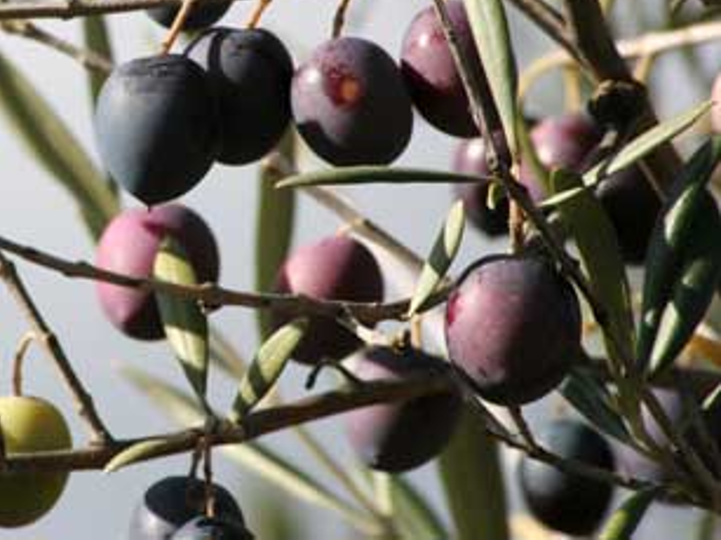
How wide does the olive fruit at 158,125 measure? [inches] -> 0.7 in.
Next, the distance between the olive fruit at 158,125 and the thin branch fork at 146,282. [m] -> 0.023 m.
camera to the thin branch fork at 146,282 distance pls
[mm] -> 482 mm.
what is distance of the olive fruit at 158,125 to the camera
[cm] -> 48.7 cm.
